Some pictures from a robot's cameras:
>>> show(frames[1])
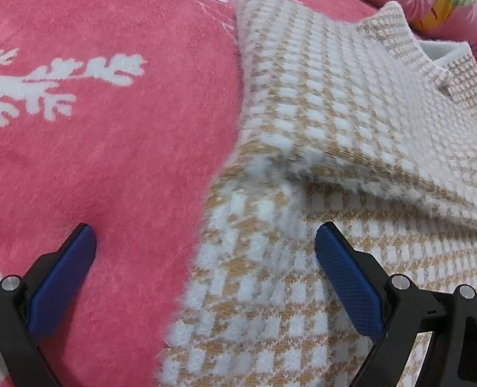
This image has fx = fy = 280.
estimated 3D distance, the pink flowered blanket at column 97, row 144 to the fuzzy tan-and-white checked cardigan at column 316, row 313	11.8 centimetres
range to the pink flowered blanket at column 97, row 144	11.0 centimetres
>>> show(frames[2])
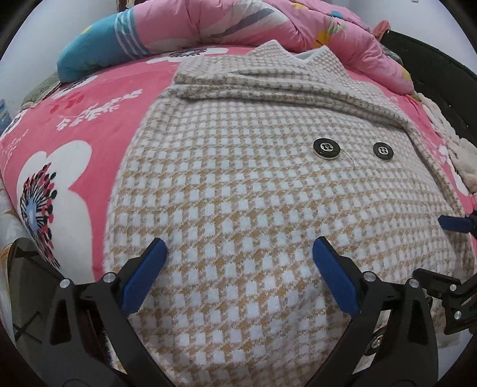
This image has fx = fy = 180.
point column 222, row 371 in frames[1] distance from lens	7.7 centimetres
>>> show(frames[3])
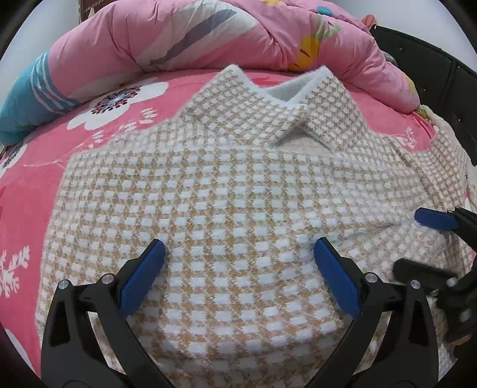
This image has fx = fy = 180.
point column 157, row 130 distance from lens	18.4 centimetres
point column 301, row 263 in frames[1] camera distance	10.8 centimetres
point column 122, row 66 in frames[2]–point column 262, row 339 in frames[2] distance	72.0 centimetres
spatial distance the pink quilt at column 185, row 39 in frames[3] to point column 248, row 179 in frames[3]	40.3 centimetres
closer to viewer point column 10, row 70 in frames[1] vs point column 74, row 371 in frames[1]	Point column 74, row 371 in frames[1]
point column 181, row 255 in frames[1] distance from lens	10.1 centimetres
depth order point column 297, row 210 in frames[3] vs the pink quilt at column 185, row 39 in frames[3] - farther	The pink quilt at column 185, row 39 in frames[3]
